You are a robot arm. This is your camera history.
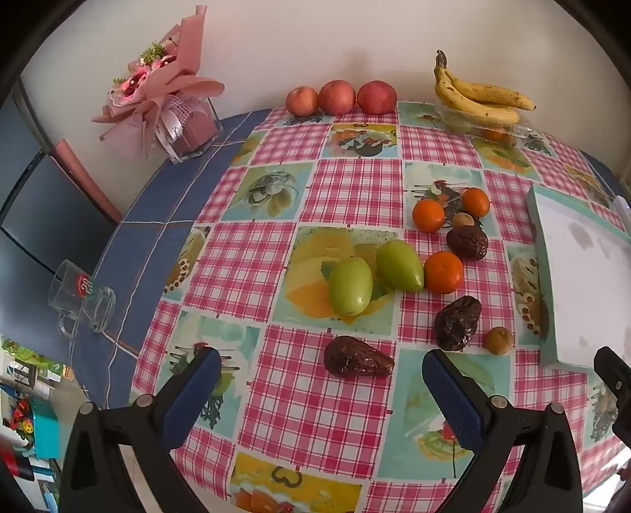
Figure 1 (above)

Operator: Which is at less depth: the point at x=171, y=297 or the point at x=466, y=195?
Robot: the point at x=466, y=195
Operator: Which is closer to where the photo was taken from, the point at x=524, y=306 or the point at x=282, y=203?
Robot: the point at x=524, y=306
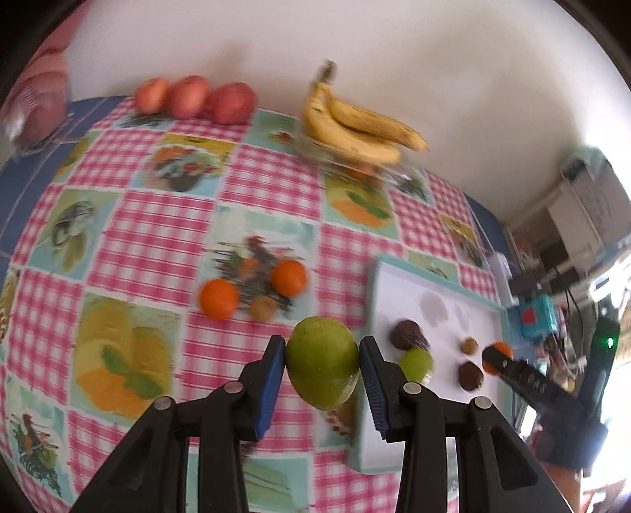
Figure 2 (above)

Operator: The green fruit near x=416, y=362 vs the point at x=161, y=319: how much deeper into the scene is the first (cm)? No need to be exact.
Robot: 4 centimeters
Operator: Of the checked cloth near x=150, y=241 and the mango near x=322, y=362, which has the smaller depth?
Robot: the mango
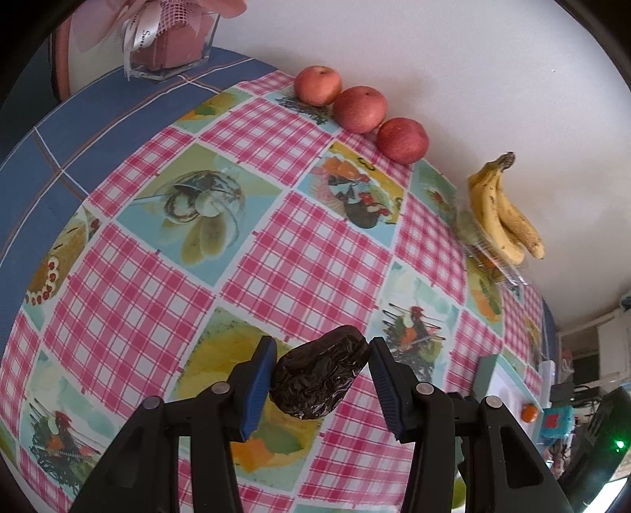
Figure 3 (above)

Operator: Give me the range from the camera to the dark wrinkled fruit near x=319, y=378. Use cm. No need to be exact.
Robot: 10 centimeters
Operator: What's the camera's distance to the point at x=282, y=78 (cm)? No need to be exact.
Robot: 30 centimeters
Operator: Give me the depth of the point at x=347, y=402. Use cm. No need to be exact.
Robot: 18 centimeters
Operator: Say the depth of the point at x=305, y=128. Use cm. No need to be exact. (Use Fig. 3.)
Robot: 26 centimeters
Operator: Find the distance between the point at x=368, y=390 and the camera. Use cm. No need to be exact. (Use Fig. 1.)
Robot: 18 centimeters
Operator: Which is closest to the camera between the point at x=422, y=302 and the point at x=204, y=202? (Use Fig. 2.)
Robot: the point at x=204, y=202
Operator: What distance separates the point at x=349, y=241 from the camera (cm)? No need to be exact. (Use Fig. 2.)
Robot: 29 centimeters
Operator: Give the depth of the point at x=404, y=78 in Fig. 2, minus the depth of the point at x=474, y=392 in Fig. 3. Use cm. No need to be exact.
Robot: 7 centimeters
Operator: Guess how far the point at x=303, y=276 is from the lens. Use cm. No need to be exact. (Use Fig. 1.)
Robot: 24 centimeters
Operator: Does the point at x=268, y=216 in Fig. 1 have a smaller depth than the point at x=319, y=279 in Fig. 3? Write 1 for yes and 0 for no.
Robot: 0
